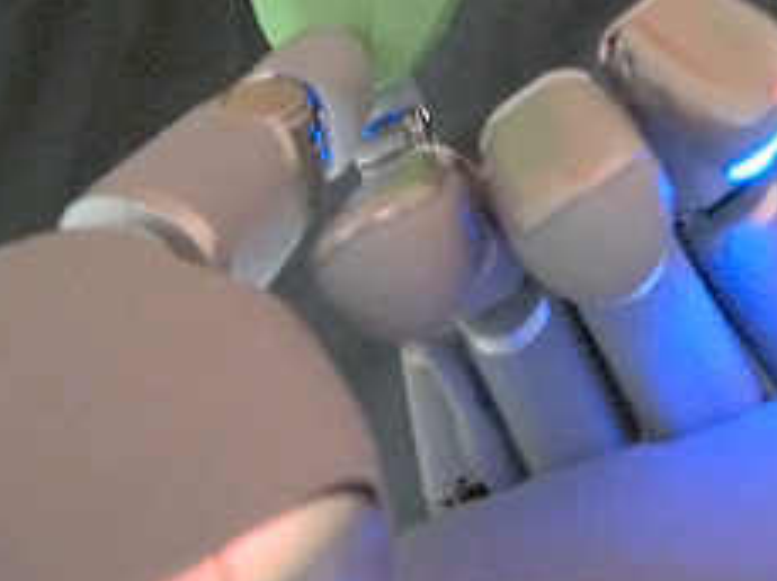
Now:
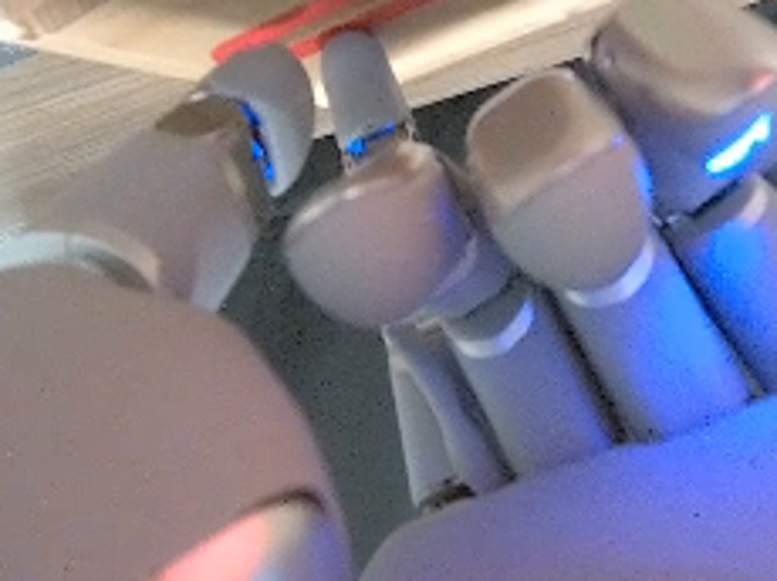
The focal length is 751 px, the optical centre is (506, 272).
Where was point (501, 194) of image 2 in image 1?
moved
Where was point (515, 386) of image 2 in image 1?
moved
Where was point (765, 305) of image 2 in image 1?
moved
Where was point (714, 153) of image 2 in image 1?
moved
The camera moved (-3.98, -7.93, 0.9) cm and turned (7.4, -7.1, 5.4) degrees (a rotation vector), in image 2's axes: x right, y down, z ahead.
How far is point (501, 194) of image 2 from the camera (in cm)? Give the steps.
Same point in image 1: it moved, so can't triangulate
Depth by eye: about 7.9 cm
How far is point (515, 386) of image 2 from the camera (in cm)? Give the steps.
Same point in image 1: it moved, so can't triangulate
Depth by eye: about 10.0 cm
